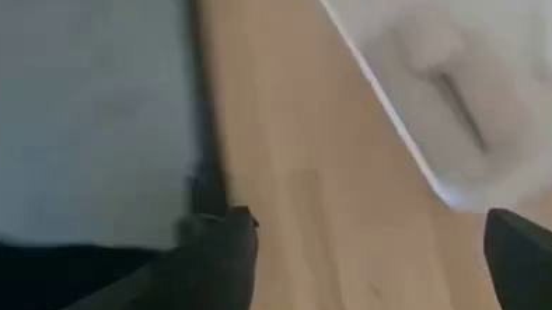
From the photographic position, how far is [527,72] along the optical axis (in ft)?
1.28

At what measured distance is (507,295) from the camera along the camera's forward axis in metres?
0.09

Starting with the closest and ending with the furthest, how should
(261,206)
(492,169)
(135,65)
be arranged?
(492,169) < (261,206) < (135,65)

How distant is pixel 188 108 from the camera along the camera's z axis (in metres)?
0.51

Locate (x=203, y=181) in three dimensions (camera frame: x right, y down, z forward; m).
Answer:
(-0.070, 0.026, 0.463)

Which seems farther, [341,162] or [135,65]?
[135,65]

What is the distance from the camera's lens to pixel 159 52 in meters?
0.55

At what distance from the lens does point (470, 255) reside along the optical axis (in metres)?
0.38

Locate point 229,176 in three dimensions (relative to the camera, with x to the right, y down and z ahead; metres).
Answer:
(-0.047, 0.021, 0.481)

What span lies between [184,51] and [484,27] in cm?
32.7

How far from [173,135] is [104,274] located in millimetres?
165

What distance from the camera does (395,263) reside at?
0.40m

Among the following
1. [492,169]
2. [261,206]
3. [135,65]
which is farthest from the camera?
[135,65]

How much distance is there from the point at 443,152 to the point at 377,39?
13.4 cm

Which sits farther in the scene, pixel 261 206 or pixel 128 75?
pixel 128 75

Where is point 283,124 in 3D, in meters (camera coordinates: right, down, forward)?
(0.010, -0.032, 0.471)

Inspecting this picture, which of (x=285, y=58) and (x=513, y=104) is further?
(x=285, y=58)

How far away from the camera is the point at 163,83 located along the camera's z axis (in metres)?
0.53

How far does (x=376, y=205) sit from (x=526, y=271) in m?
0.34

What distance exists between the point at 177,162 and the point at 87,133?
13.0 cm

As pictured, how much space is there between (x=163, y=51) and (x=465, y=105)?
34.4 centimetres

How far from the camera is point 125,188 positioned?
1.718ft

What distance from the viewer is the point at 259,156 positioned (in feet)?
1.55
